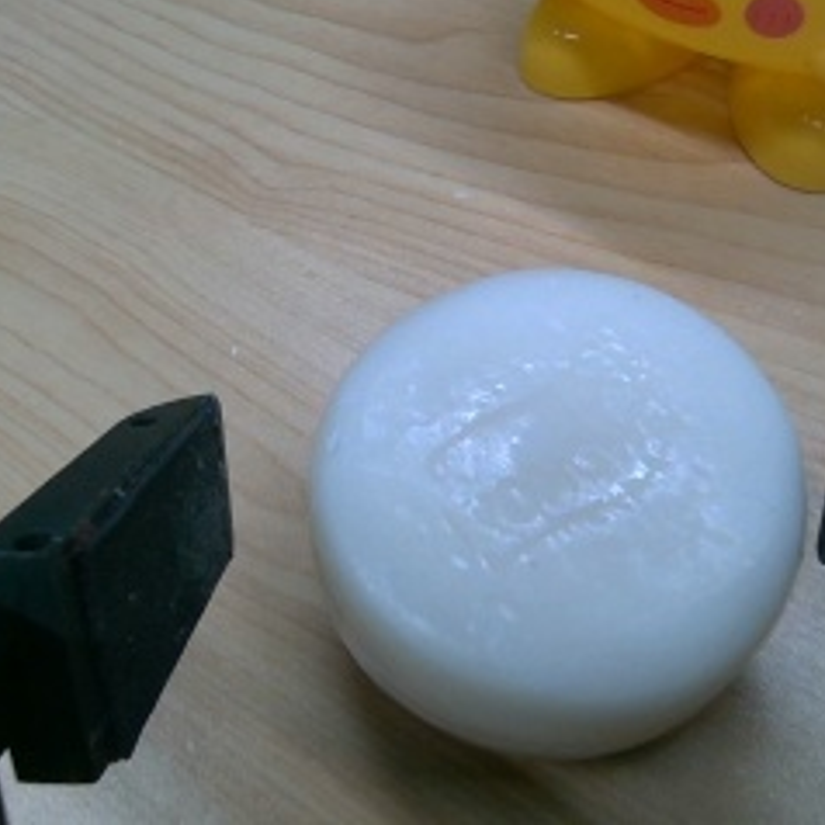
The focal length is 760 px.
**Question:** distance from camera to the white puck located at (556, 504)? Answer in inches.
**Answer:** 3.6

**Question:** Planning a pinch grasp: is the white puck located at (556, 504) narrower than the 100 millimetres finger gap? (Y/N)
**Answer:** Y

